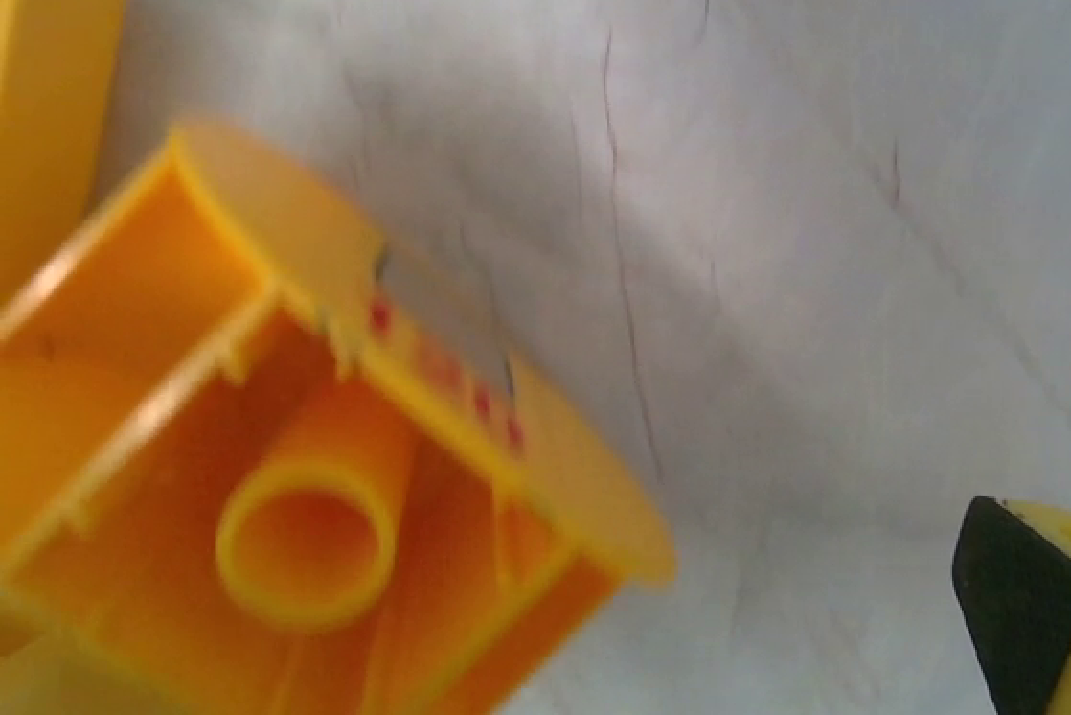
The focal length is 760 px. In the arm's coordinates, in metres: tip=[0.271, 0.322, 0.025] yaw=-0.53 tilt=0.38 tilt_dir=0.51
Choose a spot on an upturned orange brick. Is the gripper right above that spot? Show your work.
Upturned orange brick: at (288, 489)
Going straight down, the gripper lands at: (598, 501)
Error right in the picture: about -0.031 m
Error up in the picture: about 0.022 m
Picture right, in the arm's axes = (cos(yaw), sin(yaw)) = (cos(-0.53), sin(-0.53)) = (0.863, -0.506)
Picture up, in the arm's axes = (-sin(yaw), cos(yaw)) = (0.506, 0.863)
Move = error right * picture right + error up * picture up = -0.031 * (0.863, -0.506) + 0.022 * (0.506, 0.863) = (-0.016, 0.035) m
Goal = tip + move = (0.271, 0.322) + (-0.016, 0.035) = (0.255, 0.357) m
Distance to move = sqrt((-0.016)^2 + 0.035^2) = 0.038 m
Lined up (within 0.02 m)? 0.038 >= 0.02, so no
